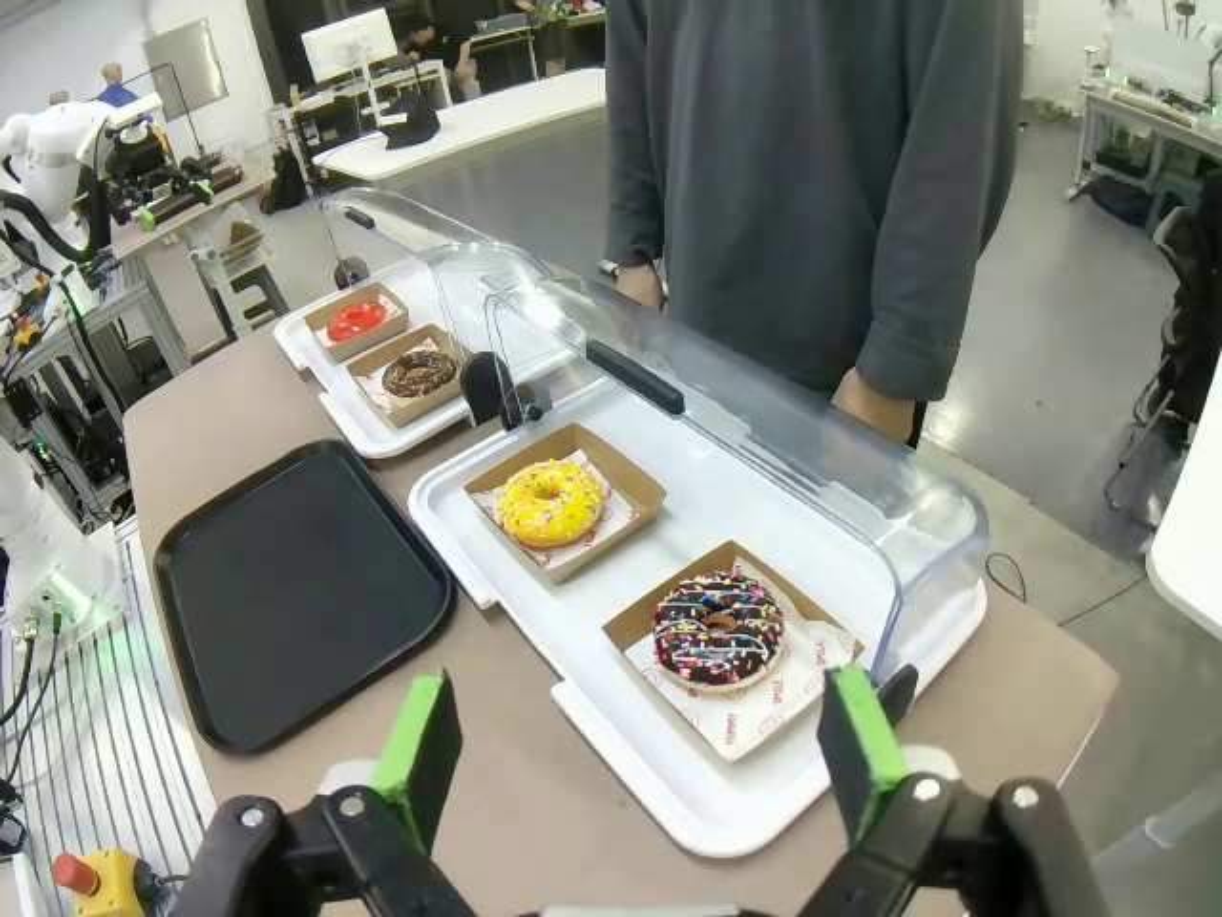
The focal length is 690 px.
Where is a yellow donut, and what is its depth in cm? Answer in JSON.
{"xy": [554, 497], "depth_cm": 60.0}
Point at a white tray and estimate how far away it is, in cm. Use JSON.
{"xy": [718, 807], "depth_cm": 40.1}
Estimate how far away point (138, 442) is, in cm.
84.3
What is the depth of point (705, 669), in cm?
45.3
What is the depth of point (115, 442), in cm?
218.8
